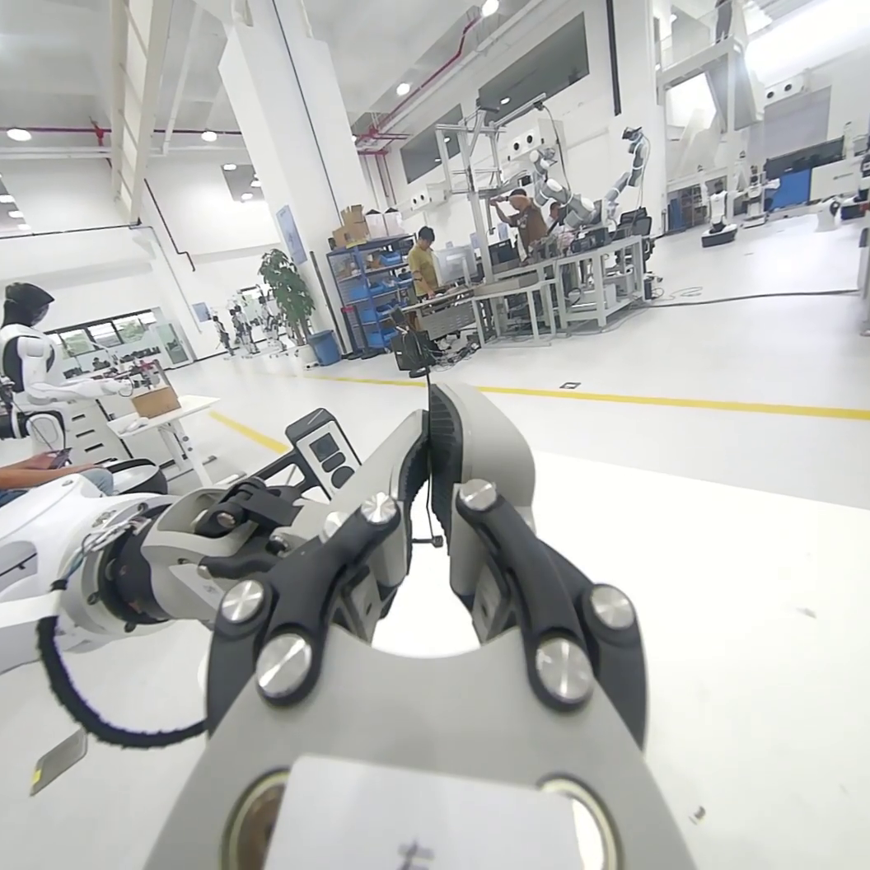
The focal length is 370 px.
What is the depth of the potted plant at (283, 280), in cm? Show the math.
Real size ≈ 127.5 cm
Opposite edges: (268, 252), (310, 330)
Size in the image = sqrt((310 - 268)^2 + (330 - 252)^2) = 89 px
Depth = focal length * real size / size in the image = 370 * 127.5 / 89 = 530.1 cm
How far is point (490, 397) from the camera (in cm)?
295.9
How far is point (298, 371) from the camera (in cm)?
567.8
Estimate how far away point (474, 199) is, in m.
4.245
